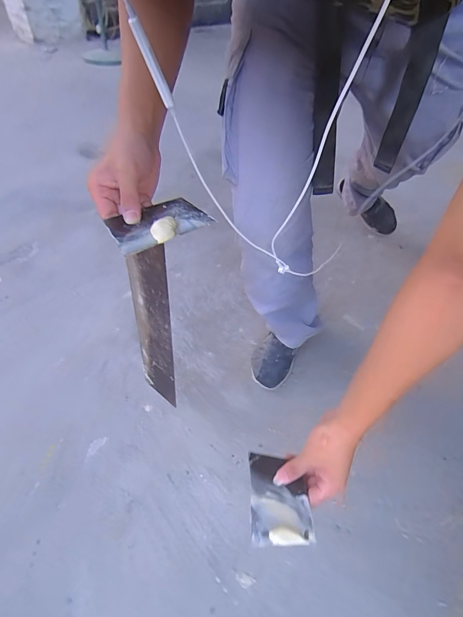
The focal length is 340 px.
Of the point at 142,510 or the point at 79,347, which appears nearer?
the point at 142,510

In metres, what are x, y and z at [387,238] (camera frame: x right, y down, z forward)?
(0.563, -0.254, 1.215)

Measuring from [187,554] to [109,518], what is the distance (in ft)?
0.526

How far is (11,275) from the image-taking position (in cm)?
104.6

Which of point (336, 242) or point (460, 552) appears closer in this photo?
point (460, 552)

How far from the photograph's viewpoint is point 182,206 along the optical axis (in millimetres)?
447

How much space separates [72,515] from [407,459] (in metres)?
0.687

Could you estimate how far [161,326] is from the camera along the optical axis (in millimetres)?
524

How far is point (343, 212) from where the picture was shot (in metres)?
1.235

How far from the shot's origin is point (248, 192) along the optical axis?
506 millimetres

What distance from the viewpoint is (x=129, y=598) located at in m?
0.551

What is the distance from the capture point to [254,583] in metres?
0.576

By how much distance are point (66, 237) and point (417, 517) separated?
127.0cm

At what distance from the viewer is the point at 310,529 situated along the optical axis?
401mm

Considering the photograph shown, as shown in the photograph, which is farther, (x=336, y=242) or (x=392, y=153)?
(x=336, y=242)

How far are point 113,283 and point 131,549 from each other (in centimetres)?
69.5

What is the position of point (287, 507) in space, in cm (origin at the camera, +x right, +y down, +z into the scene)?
(7.1, 25.0, 42.4)

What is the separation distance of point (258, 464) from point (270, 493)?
44mm

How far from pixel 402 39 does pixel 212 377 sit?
716 millimetres

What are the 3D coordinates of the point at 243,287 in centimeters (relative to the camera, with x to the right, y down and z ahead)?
(3.6, -6.3, 103.4)

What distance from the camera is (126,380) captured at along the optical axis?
0.818 metres

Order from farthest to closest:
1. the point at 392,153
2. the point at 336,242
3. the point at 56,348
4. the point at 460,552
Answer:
1. the point at 336,242
2. the point at 56,348
3. the point at 460,552
4. the point at 392,153

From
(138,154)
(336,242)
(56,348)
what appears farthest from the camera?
(336,242)
